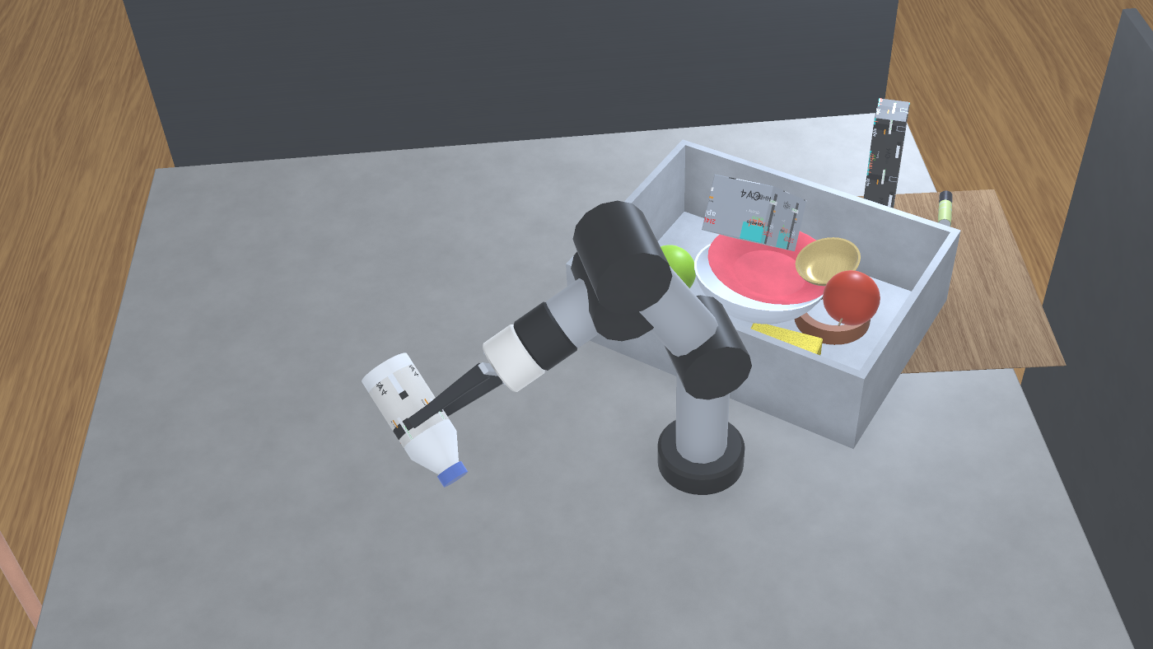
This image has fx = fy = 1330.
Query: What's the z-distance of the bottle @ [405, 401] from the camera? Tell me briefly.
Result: Close to 1.38 m.
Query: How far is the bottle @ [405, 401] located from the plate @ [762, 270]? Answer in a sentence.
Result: That's roughly 0.56 m.
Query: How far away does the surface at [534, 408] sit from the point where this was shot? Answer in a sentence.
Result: I'd say 1.66 m.
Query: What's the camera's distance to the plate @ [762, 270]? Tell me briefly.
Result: Roughly 1.72 m.
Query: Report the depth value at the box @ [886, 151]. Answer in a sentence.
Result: I'd say 1.79 m.
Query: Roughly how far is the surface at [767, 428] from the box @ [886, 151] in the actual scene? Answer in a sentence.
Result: The distance is about 0.44 m.
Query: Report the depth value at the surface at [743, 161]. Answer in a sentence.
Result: It's about 1.80 m away.
